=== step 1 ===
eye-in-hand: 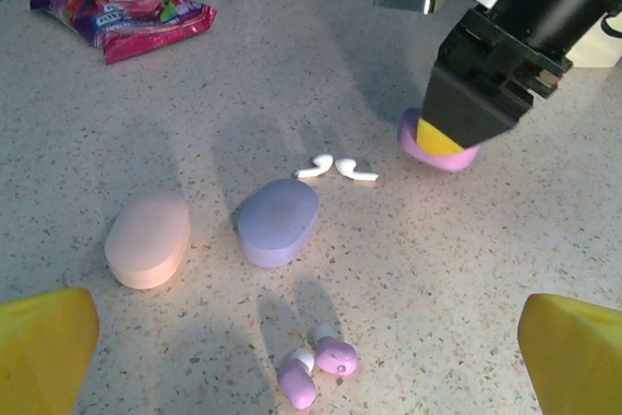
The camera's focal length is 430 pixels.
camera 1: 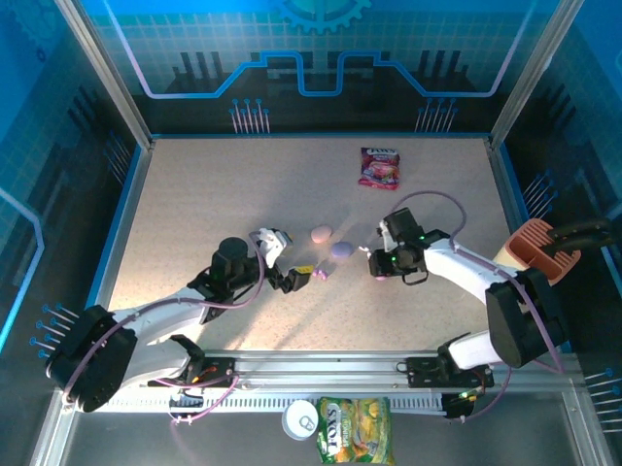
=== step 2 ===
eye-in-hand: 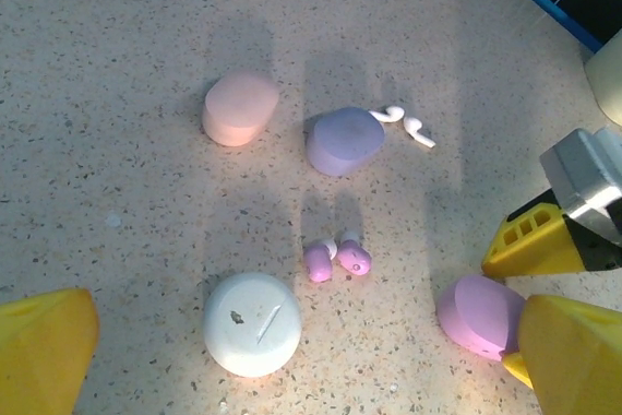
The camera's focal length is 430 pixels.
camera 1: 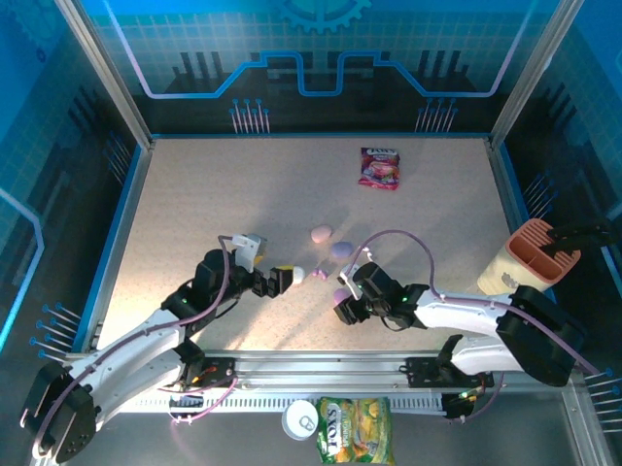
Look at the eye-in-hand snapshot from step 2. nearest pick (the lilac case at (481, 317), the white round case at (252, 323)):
the white round case
